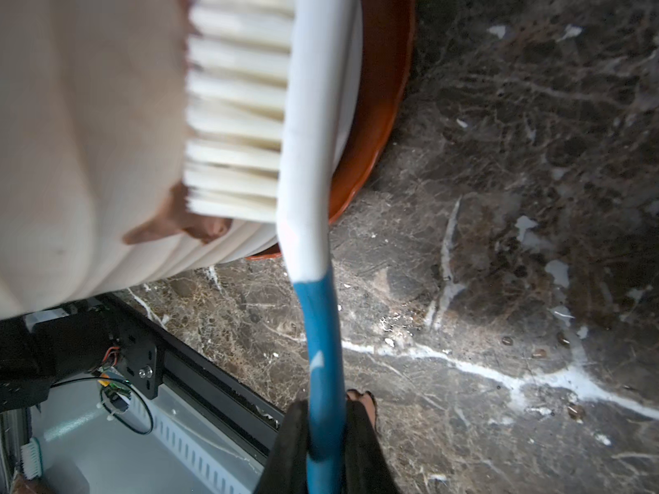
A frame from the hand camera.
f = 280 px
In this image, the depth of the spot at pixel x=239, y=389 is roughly 24 cm.
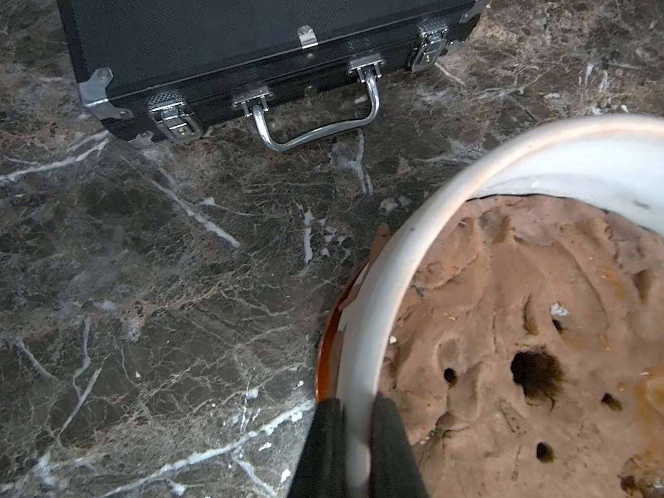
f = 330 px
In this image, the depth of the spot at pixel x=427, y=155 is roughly 28 cm.
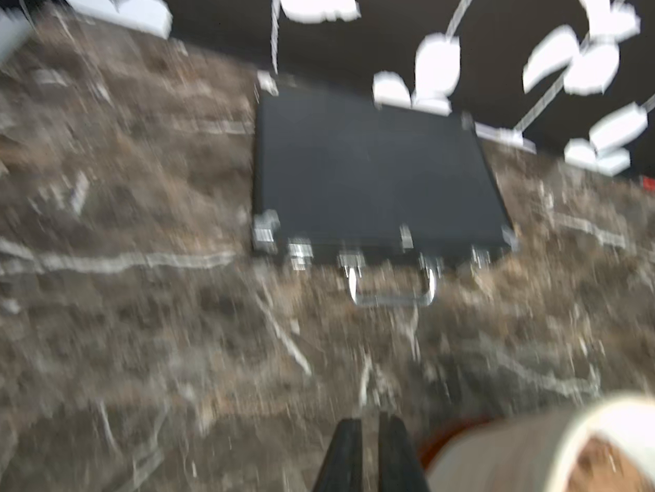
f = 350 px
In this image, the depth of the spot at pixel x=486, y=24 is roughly 45 cm.
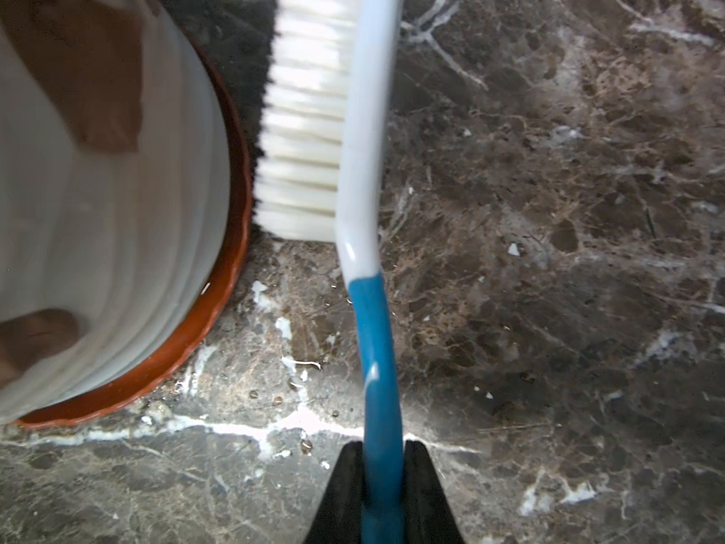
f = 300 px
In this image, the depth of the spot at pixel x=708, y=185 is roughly 16 cm.
